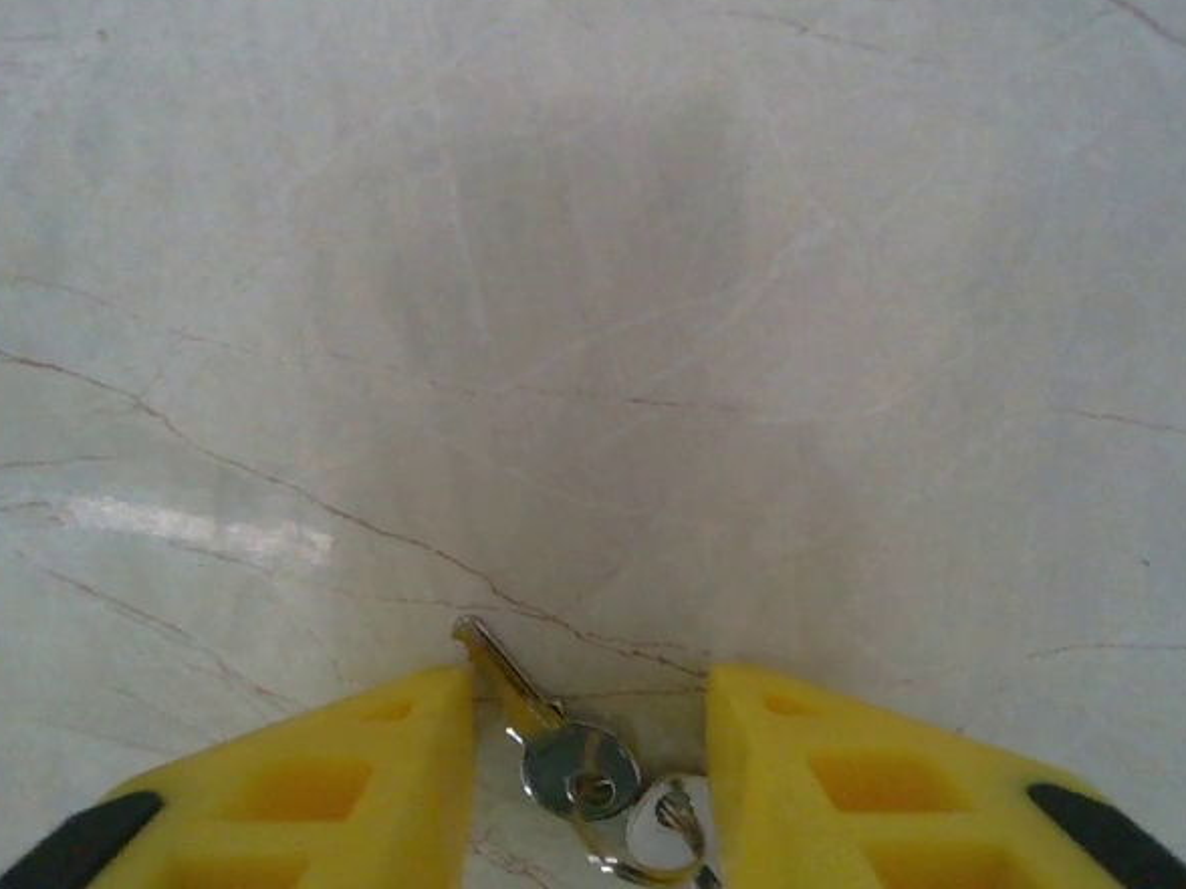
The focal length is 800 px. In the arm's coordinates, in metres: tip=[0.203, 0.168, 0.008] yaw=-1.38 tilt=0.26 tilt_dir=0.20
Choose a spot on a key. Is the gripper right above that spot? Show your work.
Key: at (555, 742)
Going straight down, the gripper lands at: (588, 706)
Offset right in the picture ≈ -0.004 m
Offset up in the picture ≈ -0.003 m
Picture right, in the arm's axes = (cos(yaw), sin(yaw)) = (cos(-1.38), sin(-1.38)) = (0.190, -0.982)
Picture up, in the arm's axes = (-sin(yaw), cos(yaw)) = (0.982, 0.190)
Move = offset right × picture right + offset up × picture up = -0.004 × (0.190, -0.982) + (-0.003) × (0.982, 0.190) = (-0.004, 0.003) m
Goal = tip + move = (0.203, 0.168) + (-0.004, 0.003) = (0.199, 0.171) m
Distance to move = √((-0.004)² + 0.003²) = 0.005 m
Lined up (within 0.02 m)? 0.005 < 0.02, so yes
